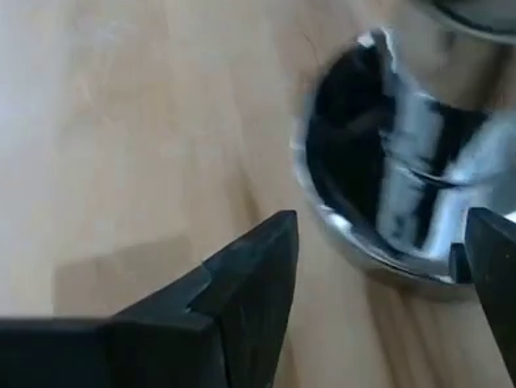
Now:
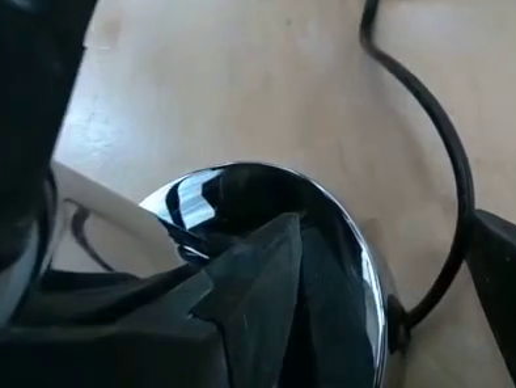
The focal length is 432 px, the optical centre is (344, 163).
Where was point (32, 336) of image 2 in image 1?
on the gripper
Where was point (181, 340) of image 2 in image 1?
on the gripper
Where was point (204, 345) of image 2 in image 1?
on the gripper
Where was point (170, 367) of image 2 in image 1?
on the gripper
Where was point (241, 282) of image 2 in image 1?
on the gripper
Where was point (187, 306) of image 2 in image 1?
on the gripper
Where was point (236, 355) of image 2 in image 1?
on the gripper
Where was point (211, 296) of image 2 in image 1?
on the gripper
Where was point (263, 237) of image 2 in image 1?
on the gripper
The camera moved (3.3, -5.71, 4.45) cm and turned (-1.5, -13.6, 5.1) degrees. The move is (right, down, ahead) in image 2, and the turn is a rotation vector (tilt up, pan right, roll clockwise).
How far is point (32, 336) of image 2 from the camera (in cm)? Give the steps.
Same point in image 1: it moves with the camera, so can't triangulate
Depth ~ 3.5 cm
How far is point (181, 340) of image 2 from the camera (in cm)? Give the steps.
Same point in image 1: it moves with the camera, so can't triangulate
Depth ~ 4.7 cm
